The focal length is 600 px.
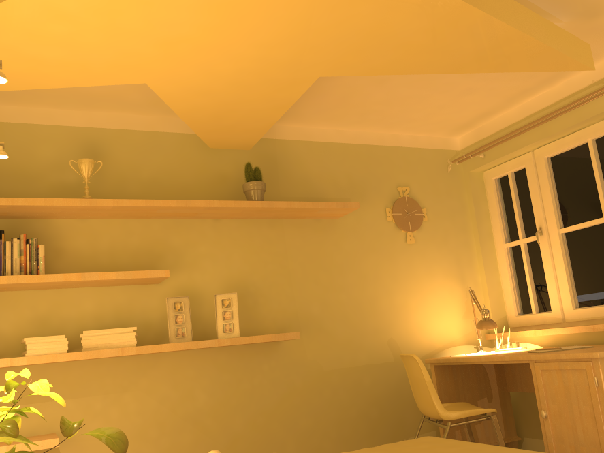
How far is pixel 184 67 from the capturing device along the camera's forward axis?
8.82 feet

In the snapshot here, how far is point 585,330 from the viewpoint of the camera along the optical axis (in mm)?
3759

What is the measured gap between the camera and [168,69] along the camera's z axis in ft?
8.81

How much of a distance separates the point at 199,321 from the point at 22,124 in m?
1.54

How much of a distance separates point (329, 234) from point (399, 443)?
5.68 ft

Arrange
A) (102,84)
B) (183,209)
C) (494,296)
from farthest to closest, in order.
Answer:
(494,296) > (183,209) > (102,84)

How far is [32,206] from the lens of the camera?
10.2 ft

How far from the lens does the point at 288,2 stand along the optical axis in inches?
89.0

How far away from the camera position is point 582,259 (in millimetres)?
4006

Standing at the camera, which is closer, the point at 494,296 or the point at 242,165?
the point at 242,165

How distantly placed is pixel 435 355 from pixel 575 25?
2.34 m

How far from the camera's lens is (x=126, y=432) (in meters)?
3.35

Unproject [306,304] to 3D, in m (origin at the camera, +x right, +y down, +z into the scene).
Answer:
(0.03, 0.51, 3.98)

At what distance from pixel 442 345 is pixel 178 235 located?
2060 mm

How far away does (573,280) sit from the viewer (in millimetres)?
4073

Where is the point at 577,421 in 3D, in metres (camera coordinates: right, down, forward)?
(1.39, 0.98, 3.06)

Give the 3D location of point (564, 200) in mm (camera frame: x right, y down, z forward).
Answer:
(1796, -178, 4136)

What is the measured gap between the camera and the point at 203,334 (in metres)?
3.65

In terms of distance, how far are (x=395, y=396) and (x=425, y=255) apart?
105cm

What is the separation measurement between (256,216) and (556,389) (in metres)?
2.01

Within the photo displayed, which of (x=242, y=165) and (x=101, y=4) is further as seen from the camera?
(x=242, y=165)

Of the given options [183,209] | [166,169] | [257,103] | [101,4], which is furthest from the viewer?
[166,169]

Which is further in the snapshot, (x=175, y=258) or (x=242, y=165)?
(x=242, y=165)
